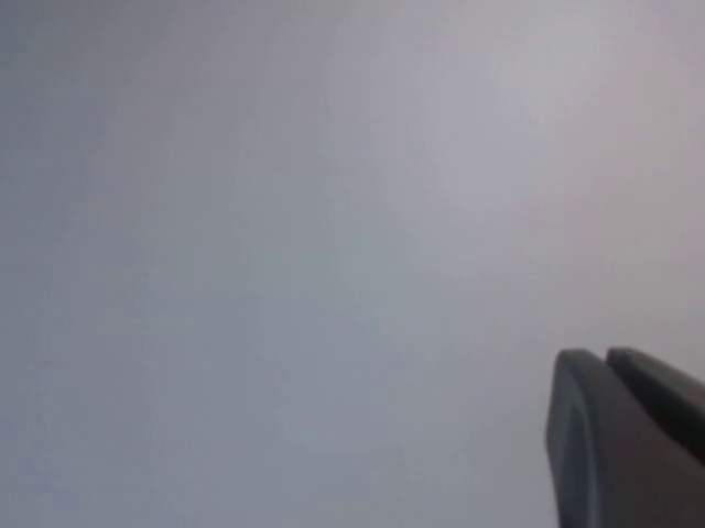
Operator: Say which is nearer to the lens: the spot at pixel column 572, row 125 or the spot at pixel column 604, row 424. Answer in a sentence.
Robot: Between the spot at pixel column 572, row 125 and the spot at pixel column 604, row 424, the one that comes first in depth is the spot at pixel column 604, row 424.
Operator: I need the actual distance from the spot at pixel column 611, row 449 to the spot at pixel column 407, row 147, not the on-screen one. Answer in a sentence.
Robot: The spot at pixel column 407, row 147 lies at a distance from the spot at pixel column 611, row 449 of about 451 mm.
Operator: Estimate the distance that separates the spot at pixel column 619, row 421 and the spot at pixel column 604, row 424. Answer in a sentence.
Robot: From the spot at pixel column 619, row 421 to the spot at pixel column 604, row 424 it is 2 mm.
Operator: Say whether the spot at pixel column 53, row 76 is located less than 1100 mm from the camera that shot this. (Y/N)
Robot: Y
